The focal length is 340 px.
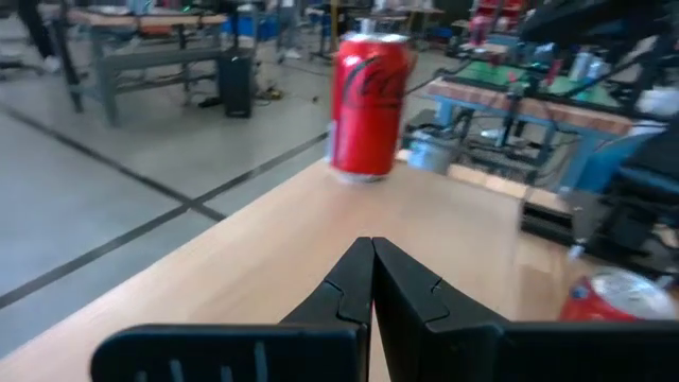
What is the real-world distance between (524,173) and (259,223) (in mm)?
2630

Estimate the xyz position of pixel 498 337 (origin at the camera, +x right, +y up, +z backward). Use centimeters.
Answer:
(1.7, -1.5, -3.7)

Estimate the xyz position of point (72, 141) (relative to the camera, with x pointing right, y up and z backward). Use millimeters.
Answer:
(-2034, 399, -2566)

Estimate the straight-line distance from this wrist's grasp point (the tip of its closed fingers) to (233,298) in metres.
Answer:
0.12

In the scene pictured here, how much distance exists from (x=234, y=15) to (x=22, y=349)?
13.978 ft

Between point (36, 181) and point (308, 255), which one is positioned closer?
point (308, 255)

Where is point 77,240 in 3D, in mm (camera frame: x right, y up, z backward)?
(-1294, -225, -1666)

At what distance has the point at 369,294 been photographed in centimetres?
6.8

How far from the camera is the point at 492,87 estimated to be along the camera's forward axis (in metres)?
1.54

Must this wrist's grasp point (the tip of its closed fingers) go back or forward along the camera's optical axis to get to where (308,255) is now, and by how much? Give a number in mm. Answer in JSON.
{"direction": "forward", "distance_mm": 122}

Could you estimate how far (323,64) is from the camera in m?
5.40

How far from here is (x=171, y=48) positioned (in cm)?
354.0

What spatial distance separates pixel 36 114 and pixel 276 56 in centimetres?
312.9

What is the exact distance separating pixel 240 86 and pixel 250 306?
343.5 centimetres

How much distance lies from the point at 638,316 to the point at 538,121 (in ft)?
4.48

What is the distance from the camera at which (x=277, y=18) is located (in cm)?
510.5

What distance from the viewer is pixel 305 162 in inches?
104.07

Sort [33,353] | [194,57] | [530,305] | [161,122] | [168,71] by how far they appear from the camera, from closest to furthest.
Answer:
[33,353]
[530,305]
[161,122]
[194,57]
[168,71]

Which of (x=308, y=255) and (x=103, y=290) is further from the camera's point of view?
(x=103, y=290)

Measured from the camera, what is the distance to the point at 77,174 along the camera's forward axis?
2183mm

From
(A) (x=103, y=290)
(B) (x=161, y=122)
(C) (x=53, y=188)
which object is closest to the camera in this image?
(A) (x=103, y=290)

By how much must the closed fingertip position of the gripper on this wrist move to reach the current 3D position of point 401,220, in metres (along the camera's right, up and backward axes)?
(0.038, -0.002, -0.170)

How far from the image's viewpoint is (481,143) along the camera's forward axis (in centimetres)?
253.4

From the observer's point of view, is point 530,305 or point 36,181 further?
point 36,181

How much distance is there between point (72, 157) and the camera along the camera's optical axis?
2.36 metres

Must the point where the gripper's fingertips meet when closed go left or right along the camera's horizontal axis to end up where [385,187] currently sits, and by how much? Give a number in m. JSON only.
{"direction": "right", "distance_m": 0.031}

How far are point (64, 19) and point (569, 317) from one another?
3.64m
